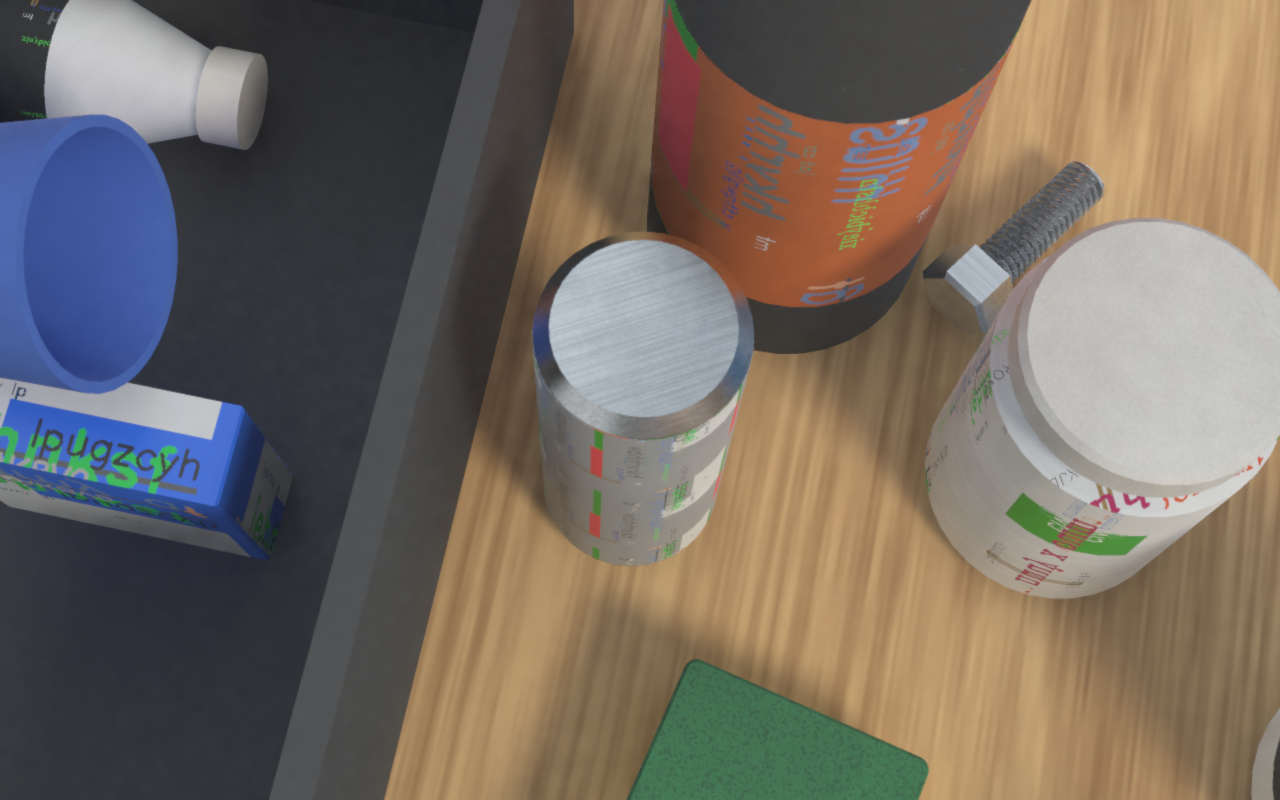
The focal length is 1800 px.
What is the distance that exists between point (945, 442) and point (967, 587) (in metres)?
0.052

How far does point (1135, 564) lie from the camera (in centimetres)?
50.9

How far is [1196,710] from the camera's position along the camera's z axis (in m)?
0.536

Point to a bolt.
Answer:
(1008, 251)

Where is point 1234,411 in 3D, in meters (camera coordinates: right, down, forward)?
(0.145, 0.003, 0.440)

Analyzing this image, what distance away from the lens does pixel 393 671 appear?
487mm

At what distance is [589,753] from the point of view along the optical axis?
0.527 meters

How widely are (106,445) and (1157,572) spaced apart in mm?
310

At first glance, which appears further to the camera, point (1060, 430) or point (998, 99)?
point (998, 99)

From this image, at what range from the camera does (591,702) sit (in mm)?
531

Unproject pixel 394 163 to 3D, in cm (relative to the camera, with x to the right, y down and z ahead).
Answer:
(-7.9, -7.7, 58.3)

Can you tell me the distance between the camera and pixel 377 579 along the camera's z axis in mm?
430

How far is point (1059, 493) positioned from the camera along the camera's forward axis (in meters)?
0.457

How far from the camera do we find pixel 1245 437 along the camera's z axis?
17.25 inches

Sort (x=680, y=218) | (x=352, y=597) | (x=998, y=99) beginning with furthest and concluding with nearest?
(x=998, y=99), (x=680, y=218), (x=352, y=597)

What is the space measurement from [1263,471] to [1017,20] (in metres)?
0.213

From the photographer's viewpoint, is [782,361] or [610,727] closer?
[610,727]

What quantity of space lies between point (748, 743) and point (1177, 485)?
13.6 cm

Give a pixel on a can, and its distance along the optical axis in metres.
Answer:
(638, 392), 0.421 metres
